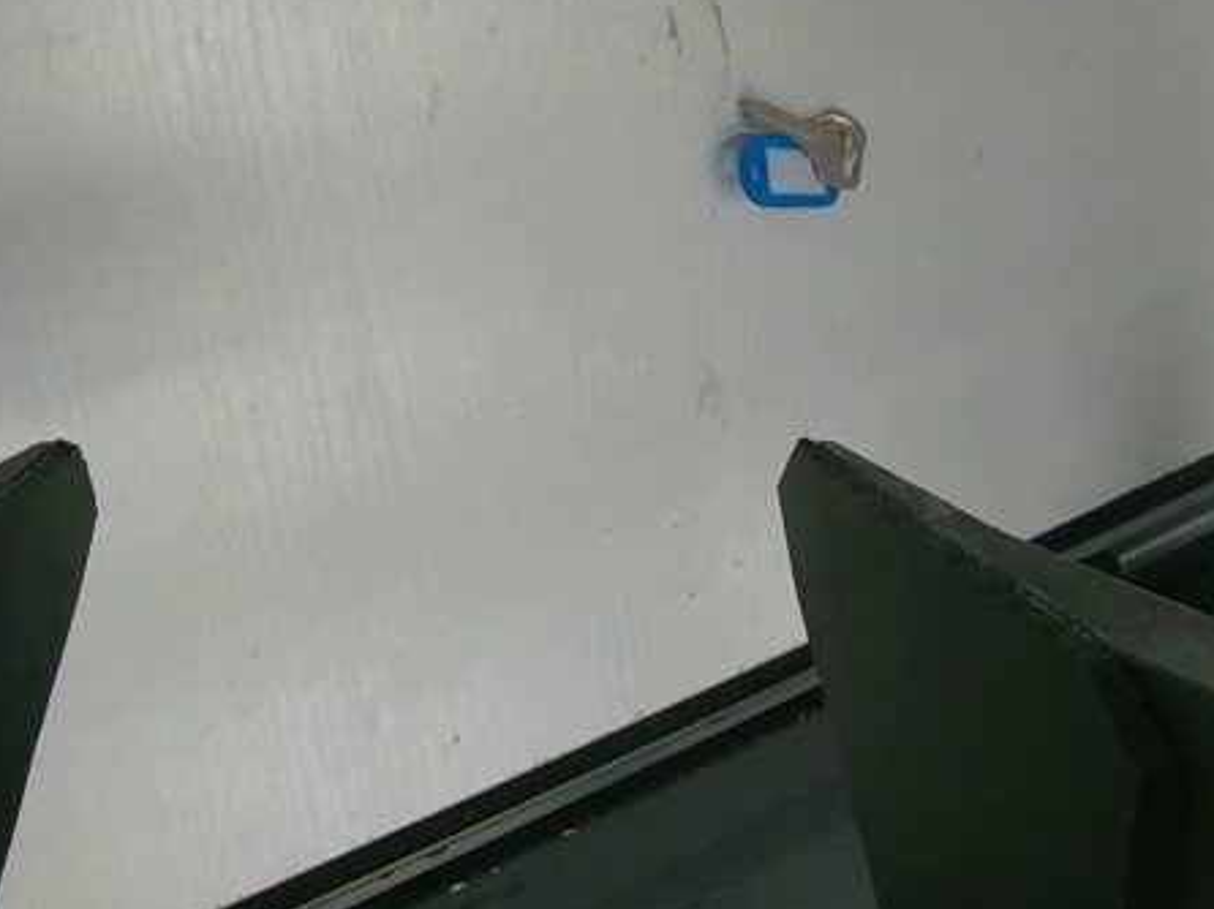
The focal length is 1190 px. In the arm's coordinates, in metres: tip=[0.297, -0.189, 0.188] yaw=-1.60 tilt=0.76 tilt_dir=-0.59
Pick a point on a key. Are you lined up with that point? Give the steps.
Key: pixel (826, 134)
Spot straight below the gripper: (143, 244)
Error right in the image ≈ 0.215 m
Error up in the image ≈ 0.019 m
Image right, in the arm's axes = (cos(yaw), sin(yaw)) = (cos(-1.60), sin(-1.60)) = (-0.029, -1.000)
Image up, in the arm's axes = (-sin(yaw), cos(yaw)) = (1.000, -0.029)
Move = error right · image right + error up · image up = 0.215 · (-0.029, -1.000) + 0.019 · (1.000, -0.029) = (0.013, -0.216) m
Target = tip + move = (0.297, -0.189) + (0.013, -0.216) = (0.310, -0.405) m
Length of the move = √(0.013² + (-0.216)²) = 0.216 m
Lined up (within 0.02 m)? 0.216 ≥ 0.02, so no
